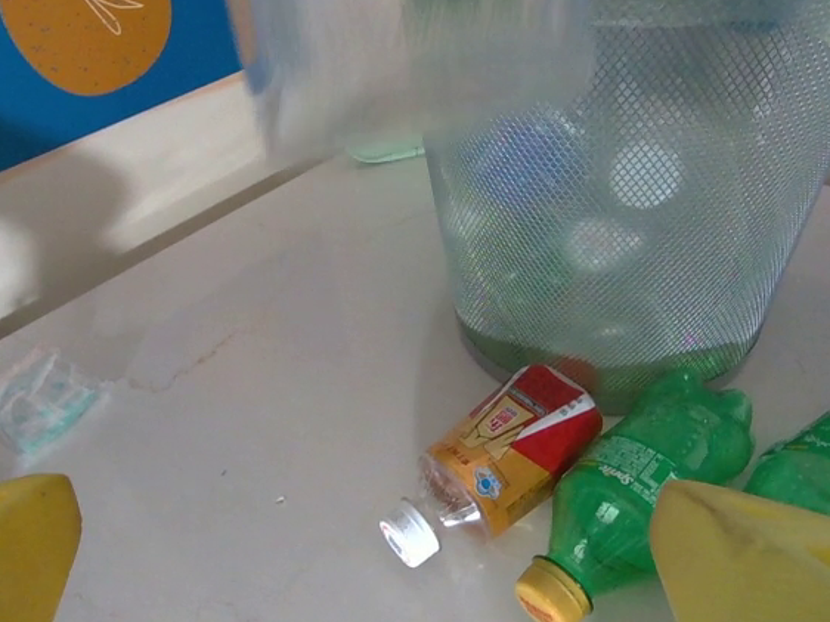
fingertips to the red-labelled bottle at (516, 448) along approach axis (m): 0.168
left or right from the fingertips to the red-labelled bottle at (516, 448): right
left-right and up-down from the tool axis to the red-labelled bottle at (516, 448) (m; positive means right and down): 0.080, 0.133
